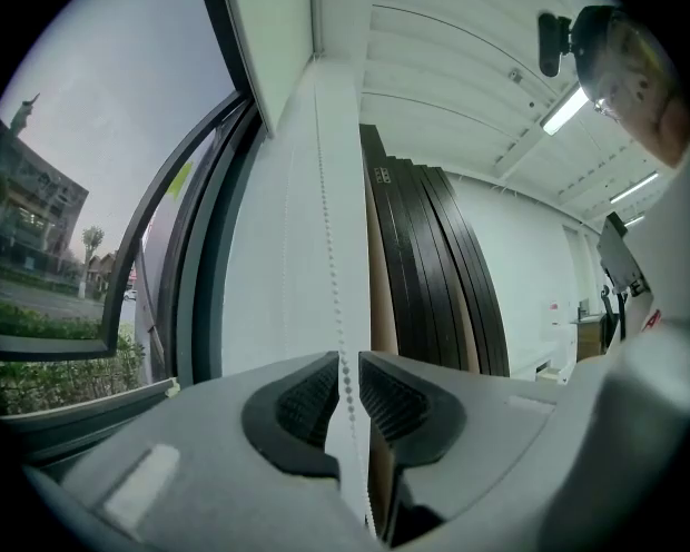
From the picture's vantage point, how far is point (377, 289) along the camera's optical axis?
31.5 cm

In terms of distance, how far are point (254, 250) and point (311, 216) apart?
11.7cm

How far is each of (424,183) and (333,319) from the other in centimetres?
56.0

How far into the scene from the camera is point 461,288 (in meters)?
0.446

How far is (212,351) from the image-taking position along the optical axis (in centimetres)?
20.8

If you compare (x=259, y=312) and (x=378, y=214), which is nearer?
(x=259, y=312)

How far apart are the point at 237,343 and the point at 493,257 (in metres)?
2.146

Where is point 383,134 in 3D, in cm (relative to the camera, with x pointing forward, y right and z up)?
(135.4, 38.7, 142.1)

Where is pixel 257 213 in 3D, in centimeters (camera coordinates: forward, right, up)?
(28.3, -16.5, 11.8)

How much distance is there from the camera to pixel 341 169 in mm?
311

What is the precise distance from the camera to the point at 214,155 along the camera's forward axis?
0.750 ft

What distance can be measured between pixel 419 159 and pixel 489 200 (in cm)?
104.8

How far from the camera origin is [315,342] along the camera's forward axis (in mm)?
243

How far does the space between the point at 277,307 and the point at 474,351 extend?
1.785 feet

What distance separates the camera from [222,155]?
0.231 metres

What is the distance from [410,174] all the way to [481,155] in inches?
76.30

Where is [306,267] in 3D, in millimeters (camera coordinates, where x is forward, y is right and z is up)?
(267, -62, 13)

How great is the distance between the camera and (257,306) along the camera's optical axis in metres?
0.250

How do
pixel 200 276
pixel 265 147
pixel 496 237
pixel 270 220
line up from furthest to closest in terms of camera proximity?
pixel 496 237
pixel 265 147
pixel 270 220
pixel 200 276

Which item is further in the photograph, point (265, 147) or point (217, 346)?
point (265, 147)

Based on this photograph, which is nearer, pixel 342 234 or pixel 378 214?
pixel 342 234

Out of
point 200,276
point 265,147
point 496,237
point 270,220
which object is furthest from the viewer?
point 496,237

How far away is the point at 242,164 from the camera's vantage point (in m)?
0.272
